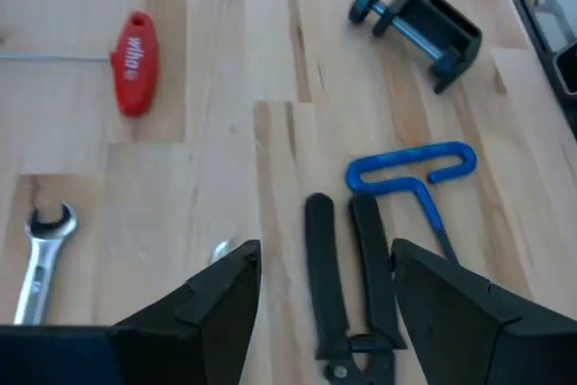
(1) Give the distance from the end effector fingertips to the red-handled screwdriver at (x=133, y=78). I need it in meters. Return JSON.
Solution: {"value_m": 0.172}
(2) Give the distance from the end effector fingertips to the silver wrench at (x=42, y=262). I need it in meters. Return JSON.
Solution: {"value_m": 0.152}
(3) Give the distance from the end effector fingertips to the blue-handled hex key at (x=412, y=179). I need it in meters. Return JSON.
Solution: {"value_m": 0.145}
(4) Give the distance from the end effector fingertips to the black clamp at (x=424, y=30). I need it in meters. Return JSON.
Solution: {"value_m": 0.240}
